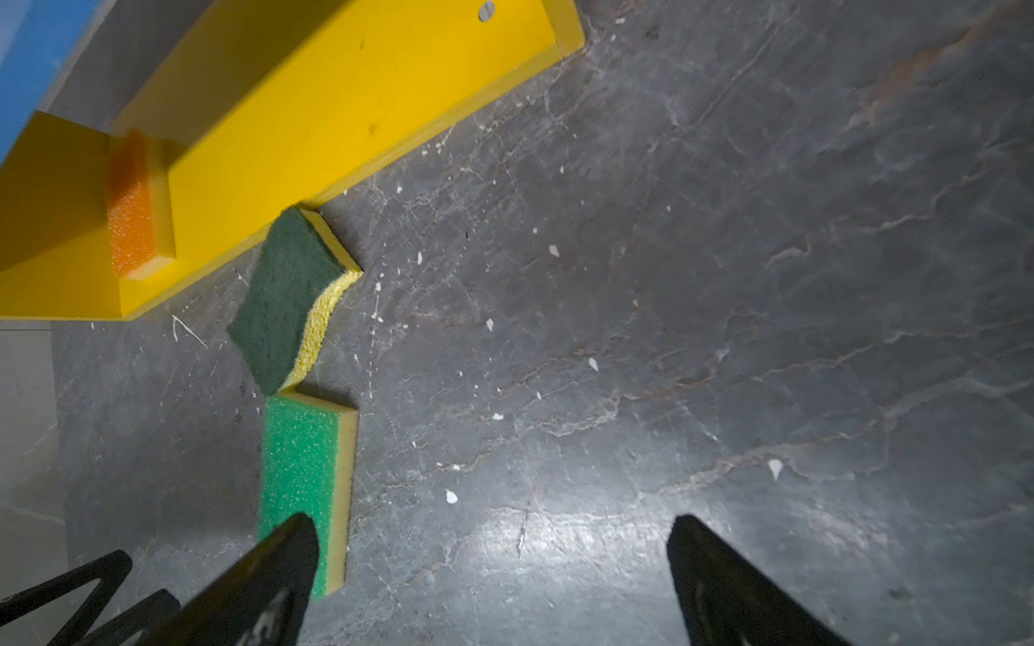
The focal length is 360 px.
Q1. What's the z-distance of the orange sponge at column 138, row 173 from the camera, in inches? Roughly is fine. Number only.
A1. 13

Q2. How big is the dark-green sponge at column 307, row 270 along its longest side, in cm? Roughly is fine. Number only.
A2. 11

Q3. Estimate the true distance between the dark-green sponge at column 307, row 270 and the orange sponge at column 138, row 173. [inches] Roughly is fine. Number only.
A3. 9

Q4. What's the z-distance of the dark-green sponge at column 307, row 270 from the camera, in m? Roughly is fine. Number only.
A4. 0.24

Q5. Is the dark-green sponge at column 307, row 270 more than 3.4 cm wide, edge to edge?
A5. Yes

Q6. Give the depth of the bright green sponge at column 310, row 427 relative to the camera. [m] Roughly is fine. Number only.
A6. 0.24

